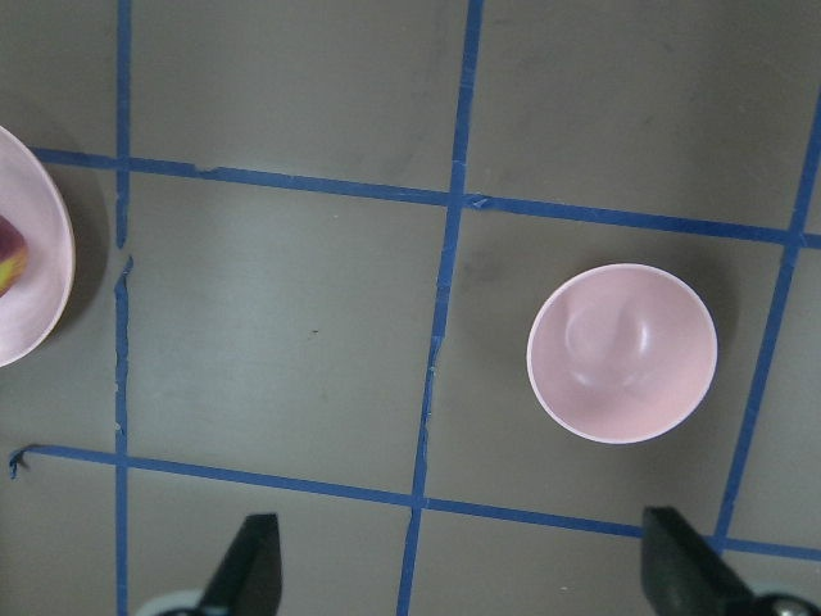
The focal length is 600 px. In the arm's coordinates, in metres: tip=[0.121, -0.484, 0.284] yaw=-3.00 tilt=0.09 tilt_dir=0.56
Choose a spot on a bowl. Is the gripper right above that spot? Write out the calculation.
Bowl: at (621, 353)
Spot straight below the gripper: (463, 333)
Error right in the image ≈ 0.115 m
Error up in the image ≈ -0.016 m
Image right, in the arm's axes = (cos(yaw), sin(yaw)) = (cos(-3.00), sin(-3.00)) = (-0.990, -0.141)
Image up, in the arm's axes = (-sin(yaw), cos(yaw)) = (0.141, -0.990)
Move = error right * image right + error up * image up = 0.115 * (-0.990, -0.141) + (-0.016) * (0.141, -0.990) = (-0.116, 0.000) m
New position = tip + move = (0.121, -0.484) + (-0.116, 0.000) = (0.005, -0.484) m
Distance to move = sqrt((-0.116)^2 + 0.000^2) = 0.116 m
Lined up (within 0.02 m)? 0.116 >= 0.02, so no
